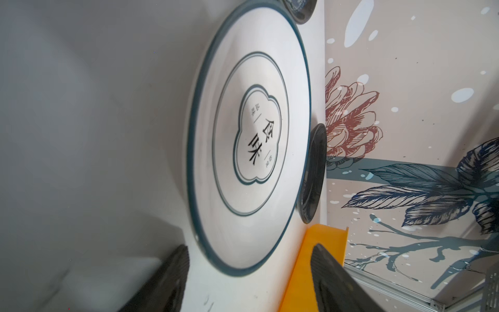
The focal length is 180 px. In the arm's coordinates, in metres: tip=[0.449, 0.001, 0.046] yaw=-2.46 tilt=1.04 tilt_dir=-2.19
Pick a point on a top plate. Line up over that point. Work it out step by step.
Top plate: at (250, 120)
Going straight down, the gripper lands at: (207, 232)
Gap right in the picture ~ 0.049 m
Gap up in the picture ~ 0.062 m
Picture right, in the arm's axes = (cos(yaw), sin(yaw)) = (cos(-2.46), sin(-2.46)) = (-0.777, -0.630)
Picture up, in the arm's axes = (-sin(yaw), cos(yaw)) = (0.630, -0.777)
Move = gap right * picture right + gap up * picture up = 0.049 * (-0.777, -0.630) + 0.062 * (0.630, -0.777) = (0.001, -0.079) m
New position = tip + move = (0.449, 0.001) + (0.001, -0.079) = (0.450, -0.078) m
Distance to move = sqrt(0.001**2 + (-0.079)**2) = 0.079 m
Lined up to begin with (within 0.02 m)? 0.079 >= 0.02, so no
